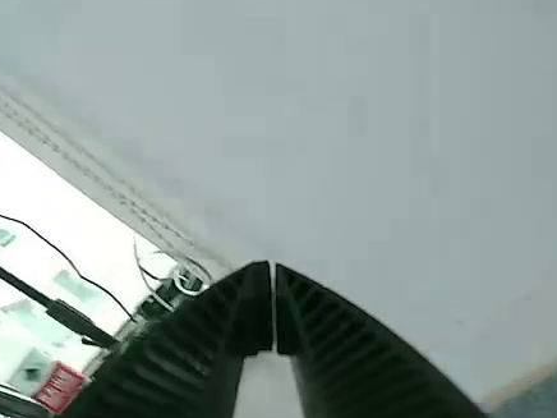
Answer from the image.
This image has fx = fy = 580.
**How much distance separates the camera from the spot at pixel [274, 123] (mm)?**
532

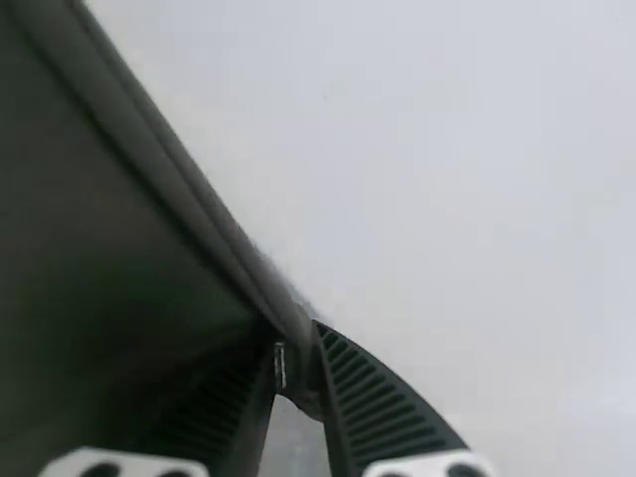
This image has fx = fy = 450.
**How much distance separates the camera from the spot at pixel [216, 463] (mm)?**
77

